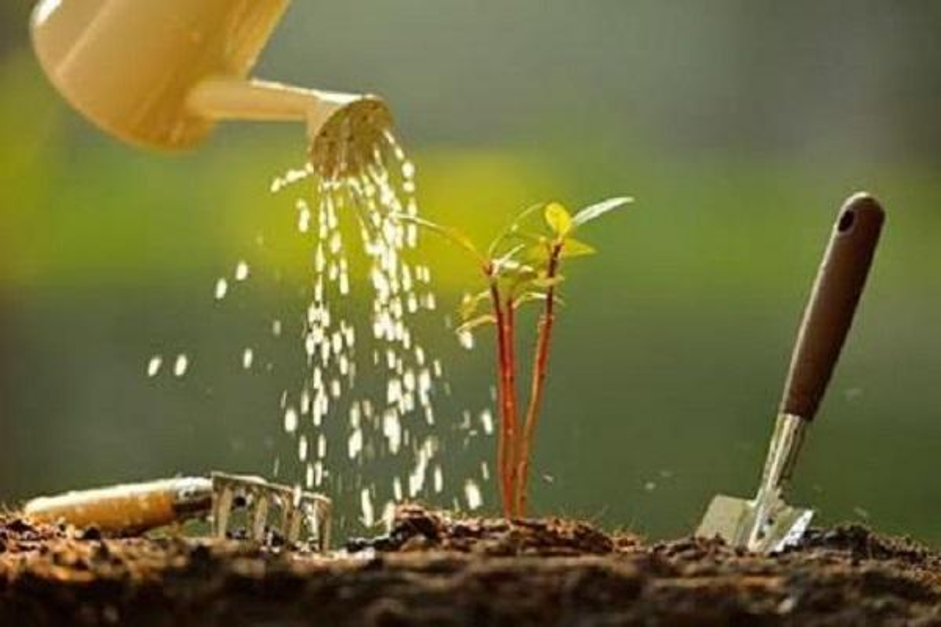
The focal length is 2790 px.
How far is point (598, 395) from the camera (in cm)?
226.4
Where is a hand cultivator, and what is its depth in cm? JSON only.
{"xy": [193, 503], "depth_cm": 161.1}
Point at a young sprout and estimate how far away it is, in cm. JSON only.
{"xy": [501, 301], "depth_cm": 171.2}
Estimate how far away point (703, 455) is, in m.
2.244
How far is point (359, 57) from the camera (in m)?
2.314
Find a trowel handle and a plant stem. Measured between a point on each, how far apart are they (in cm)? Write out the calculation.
Trowel handle: pixel (832, 304), depth ≈ 157.9 cm
Plant stem: pixel (535, 384), depth ≈ 168.1 cm
Offset in the image plane ≈ 17.2 cm
Depth offset = 168.1 − 157.9 = 10.2 cm
Straight-line distance = √(offset in the image plane² + depth offset²) = √(17.2² + 10.2²) = 20.0 cm
